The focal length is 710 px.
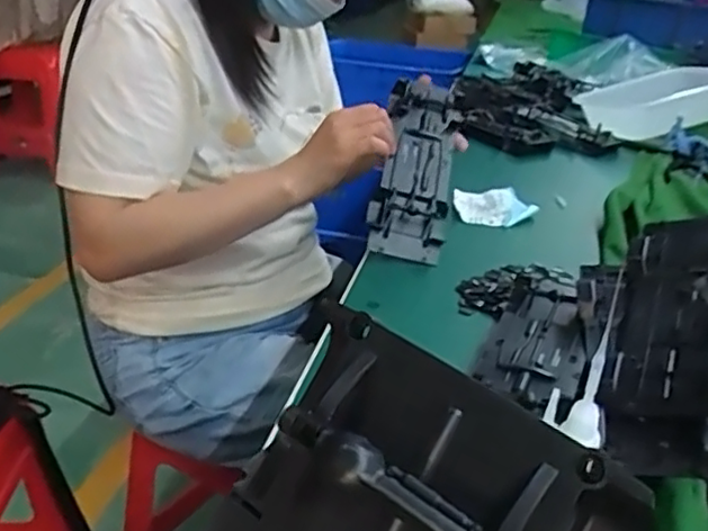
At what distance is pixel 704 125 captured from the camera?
1057mm

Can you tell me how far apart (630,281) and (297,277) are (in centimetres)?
45.3

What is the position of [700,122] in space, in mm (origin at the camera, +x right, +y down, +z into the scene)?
(523, -217, 1051)

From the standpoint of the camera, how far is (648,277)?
0.513 m

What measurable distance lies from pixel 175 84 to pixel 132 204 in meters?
0.122

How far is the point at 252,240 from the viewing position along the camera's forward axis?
0.806 metres

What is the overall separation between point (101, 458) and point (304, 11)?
1.124 meters

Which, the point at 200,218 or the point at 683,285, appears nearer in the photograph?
the point at 683,285

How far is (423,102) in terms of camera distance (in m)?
0.732

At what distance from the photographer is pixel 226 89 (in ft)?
2.402

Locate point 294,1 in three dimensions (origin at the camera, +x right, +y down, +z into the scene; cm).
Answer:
(-6.3, -27.9, 74.8)

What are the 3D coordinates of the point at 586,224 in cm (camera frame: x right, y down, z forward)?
(27.6, -4.9, 82.8)

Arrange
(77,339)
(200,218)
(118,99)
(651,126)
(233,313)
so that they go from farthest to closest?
1. (77,339)
2. (651,126)
3. (233,313)
4. (200,218)
5. (118,99)

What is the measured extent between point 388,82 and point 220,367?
1537 millimetres

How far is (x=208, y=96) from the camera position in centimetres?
71.3

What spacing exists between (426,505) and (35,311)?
2.024 metres

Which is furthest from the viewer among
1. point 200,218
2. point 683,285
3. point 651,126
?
point 651,126

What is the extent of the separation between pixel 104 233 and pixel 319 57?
388 millimetres

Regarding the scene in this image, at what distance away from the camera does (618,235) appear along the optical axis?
0.736 metres

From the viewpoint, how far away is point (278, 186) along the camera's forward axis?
0.702 meters

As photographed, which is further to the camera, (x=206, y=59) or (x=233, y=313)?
(x=233, y=313)

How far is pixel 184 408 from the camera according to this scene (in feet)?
2.588
